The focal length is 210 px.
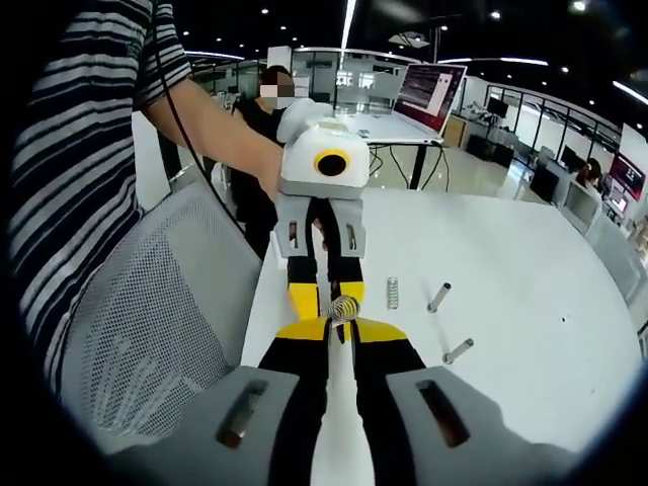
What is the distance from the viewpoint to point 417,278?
35.2 centimetres

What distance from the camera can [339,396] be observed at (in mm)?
193

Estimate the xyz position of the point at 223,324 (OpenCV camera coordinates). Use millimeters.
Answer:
(-146, 122, 240)

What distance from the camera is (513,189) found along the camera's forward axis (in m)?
2.642

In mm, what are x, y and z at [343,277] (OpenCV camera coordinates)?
(8, 37, 173)

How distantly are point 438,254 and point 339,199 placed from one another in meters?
0.310

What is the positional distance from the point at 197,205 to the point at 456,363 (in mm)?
412

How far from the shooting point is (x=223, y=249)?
0.916ft

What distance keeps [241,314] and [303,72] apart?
5766mm

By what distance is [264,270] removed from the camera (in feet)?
1.147

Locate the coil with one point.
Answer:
[344,308]

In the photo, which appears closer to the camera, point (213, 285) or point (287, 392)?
point (287, 392)

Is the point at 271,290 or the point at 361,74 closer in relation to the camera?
the point at 271,290

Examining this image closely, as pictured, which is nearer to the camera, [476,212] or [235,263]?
[235,263]

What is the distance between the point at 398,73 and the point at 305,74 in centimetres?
231.5

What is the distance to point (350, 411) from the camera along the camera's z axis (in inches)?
6.96

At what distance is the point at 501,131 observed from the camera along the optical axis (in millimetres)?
3322

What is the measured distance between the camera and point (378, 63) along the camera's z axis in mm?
3966
